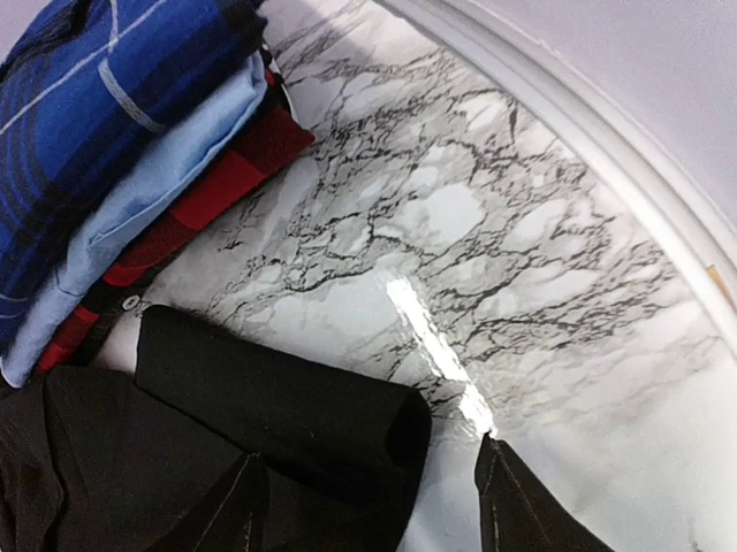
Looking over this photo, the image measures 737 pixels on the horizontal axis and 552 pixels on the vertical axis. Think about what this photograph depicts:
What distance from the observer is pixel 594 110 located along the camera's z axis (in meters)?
0.12

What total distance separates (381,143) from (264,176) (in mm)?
50

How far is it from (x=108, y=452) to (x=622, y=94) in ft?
0.98

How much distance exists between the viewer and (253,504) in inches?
3.27

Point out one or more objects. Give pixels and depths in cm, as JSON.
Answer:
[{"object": "sleeve cuff", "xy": [289, 403], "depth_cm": 11.9}]

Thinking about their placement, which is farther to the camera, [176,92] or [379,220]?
[379,220]

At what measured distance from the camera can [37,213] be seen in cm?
10.3

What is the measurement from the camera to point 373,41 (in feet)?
0.56

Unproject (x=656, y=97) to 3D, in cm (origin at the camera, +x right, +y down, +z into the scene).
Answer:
(10.5, -6.2, 10.2)

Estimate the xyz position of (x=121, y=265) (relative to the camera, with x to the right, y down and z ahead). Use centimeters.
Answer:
(-10.6, -0.4, 15.5)

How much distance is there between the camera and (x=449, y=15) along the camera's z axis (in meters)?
0.16

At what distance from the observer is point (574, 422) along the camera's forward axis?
0.10 metres

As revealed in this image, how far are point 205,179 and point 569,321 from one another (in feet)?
0.45

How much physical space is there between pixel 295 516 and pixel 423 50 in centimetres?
19.3

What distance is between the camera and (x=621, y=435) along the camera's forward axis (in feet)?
0.31

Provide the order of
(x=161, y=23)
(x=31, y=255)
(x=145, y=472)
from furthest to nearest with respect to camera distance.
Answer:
(x=145, y=472)
(x=31, y=255)
(x=161, y=23)

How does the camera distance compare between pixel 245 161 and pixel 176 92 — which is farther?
pixel 245 161

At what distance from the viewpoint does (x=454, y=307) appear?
0.419 feet
